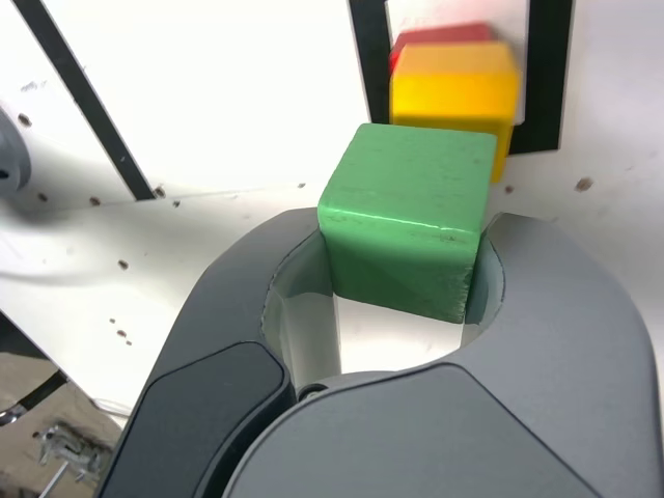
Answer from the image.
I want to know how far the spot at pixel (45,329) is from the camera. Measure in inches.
18.7 in from the camera.

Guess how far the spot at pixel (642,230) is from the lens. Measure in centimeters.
Roughly 23.2 cm from the viewpoint.

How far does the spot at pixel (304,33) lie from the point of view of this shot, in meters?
It's roughly 0.207 m from the lens.

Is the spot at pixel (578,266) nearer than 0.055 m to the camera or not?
Nope

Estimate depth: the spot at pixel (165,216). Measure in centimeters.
Its depth is about 31.2 cm.

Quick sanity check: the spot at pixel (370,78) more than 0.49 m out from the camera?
Nope

